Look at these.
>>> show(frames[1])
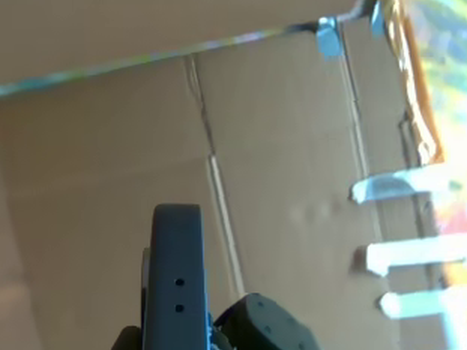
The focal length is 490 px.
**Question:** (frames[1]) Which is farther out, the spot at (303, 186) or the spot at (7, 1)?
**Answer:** the spot at (303, 186)

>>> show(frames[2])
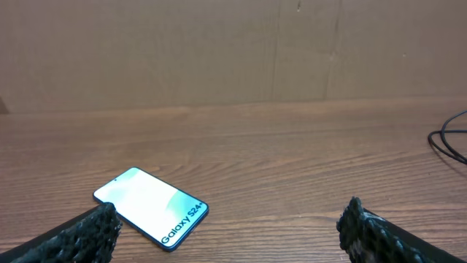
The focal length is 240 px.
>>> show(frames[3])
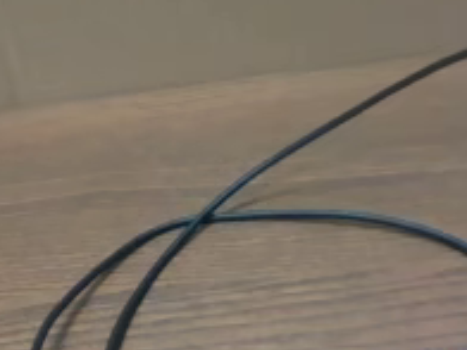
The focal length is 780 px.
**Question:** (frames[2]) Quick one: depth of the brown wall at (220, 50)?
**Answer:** approximately 0.559 metres

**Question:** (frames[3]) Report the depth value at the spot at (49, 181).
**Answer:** approximately 0.519 metres

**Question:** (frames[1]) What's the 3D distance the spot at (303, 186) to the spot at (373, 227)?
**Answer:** approximately 0.165 metres

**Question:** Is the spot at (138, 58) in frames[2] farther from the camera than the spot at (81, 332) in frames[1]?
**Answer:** no

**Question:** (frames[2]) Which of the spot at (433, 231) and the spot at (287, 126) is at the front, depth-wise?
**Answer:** the spot at (433, 231)

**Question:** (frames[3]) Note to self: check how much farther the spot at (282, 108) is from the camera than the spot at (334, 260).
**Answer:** approximately 0.158 metres

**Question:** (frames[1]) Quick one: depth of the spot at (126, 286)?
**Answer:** approximately 0.999 metres

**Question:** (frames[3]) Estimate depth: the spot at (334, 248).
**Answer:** approximately 0.430 metres

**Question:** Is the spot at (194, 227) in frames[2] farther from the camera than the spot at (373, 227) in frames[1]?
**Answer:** no

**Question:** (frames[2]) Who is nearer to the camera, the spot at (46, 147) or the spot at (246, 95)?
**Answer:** the spot at (46, 147)

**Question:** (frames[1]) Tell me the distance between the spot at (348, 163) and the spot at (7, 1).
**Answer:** approximately 0.710 metres

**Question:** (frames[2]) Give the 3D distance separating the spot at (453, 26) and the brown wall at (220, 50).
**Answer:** approximately 0.583 metres

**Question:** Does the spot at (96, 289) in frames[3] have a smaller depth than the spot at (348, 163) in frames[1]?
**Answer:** yes

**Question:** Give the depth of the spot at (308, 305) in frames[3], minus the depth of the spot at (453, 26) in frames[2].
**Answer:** -0.192 metres

